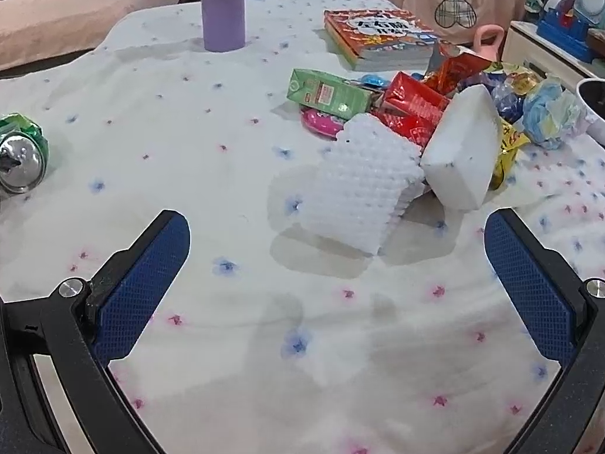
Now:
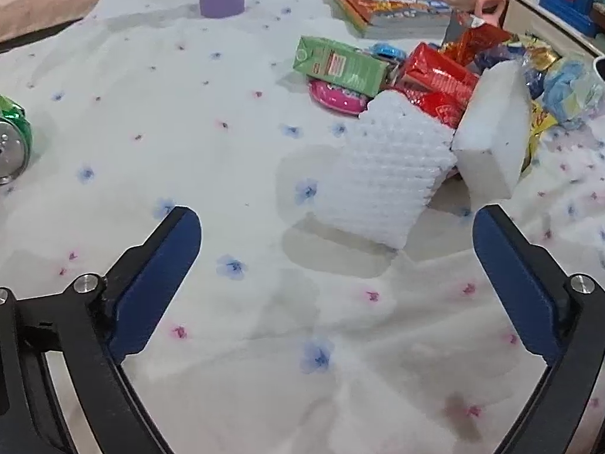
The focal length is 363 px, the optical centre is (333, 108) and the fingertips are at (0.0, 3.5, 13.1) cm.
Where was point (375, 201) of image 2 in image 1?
[350, 210]
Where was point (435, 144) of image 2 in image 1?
[403, 159]
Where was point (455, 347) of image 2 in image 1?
[425, 342]
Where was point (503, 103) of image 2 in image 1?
[468, 122]
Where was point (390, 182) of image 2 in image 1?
[362, 192]
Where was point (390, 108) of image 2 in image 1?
[363, 128]
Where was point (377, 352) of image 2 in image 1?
[353, 343]
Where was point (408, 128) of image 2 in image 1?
[378, 146]
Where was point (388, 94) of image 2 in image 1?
[362, 117]
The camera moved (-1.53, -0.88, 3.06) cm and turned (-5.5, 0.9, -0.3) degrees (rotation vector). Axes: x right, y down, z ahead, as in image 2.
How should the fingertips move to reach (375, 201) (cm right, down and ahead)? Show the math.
Match in image 1: (350, 210)
Lens distortion: small
Without the rotation = (350, 210) rotated by (5.5, -0.9, 0.3) degrees = (344, 173)
Parallax in x = 344 − 375 = -31 px
Pixels from centre = 344 − 333 = 11 px
Depth = (focal length × move right − pixels from centre × move ahead) ÷ parallax = (363 × (-1.53) − 11 × 3.06) ÷ (-31) = (-555.39 − 33.66) ÷ (-31) = -589.05 ÷ (-31) = 19.0 cm
Right of the camera ≈ 2.3 cm
Down from the camera ≈ 5.0 cm
From the fingertips = (right, down, depth) − fingertips = (2.3, 5.0, 19.0) − (0.0, 3.5, 13.1) = (2.3, 1.5, 5.9) cm
Between the fingers? no
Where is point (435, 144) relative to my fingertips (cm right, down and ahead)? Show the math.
Match in image 1: (403, 159)
Lens distortion: small
Without the rotation = (403, 159) rotated by (5.5, -0.9, 0.3) degrees = (396, 124)
Parallax in x = 396 − 435 = -39 px
Pixels from centre = 396 − 333 = 63 px
Depth = (focal length × move right − pixels from centre × move ahead) ÷ parallax = (363 × (-1.53) − 63 × 3.06) ÷ (-39) = (-555.39 − 192.78) ÷ (-39) = -748.17 ÷ (-39) = 19.2 cm
Right of the camera ≈ 5.6 cm
Down from the camera ≈ 1.9 cm
From the fingertips = (right, down, depth) − fingertips = (5.6, 1.9, 19.2) − (0.0, 3.5, 13.1) = (5.6, -1.6, 6.1) cm
Between the fingers? no
